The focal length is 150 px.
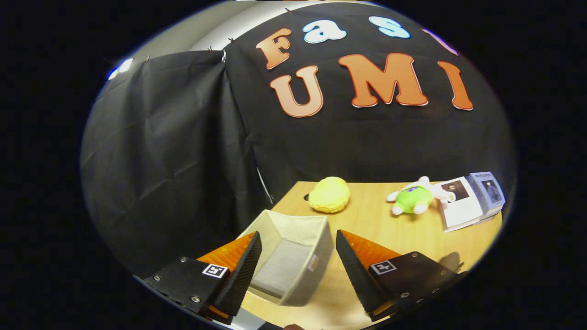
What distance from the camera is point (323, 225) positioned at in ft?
0.963

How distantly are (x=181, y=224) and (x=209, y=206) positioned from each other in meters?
0.223

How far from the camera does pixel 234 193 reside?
906mm

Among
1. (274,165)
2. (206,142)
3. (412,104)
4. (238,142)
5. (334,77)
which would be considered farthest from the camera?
(274,165)

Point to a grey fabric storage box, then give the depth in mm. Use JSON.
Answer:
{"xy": [316, 256], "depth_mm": 251}

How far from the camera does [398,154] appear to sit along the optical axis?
584 millimetres

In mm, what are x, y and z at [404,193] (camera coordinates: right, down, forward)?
(346, 84, 395)

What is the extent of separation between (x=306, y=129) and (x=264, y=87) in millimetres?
410

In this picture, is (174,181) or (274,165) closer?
(174,181)

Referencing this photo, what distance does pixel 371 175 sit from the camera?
0.709 meters

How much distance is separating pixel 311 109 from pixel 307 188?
47.0 centimetres

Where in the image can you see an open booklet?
[470, 199]

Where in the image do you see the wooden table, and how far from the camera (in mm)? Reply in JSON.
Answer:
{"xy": [375, 228], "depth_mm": 402}

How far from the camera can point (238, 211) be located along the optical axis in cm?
90.7

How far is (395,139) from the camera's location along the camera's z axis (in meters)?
0.565

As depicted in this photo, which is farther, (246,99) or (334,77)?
(246,99)

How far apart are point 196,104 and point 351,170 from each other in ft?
3.398

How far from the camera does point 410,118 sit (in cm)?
47.6

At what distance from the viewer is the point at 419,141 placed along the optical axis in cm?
49.7

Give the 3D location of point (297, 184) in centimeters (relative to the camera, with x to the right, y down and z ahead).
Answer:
(0.1, 8.3, 82.5)
